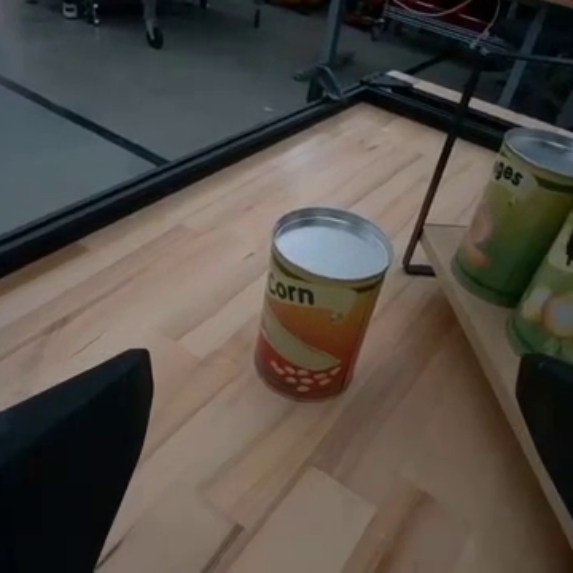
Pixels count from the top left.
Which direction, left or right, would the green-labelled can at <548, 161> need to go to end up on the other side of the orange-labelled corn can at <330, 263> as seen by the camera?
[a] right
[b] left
b

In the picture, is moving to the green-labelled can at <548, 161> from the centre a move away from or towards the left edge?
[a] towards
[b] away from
b

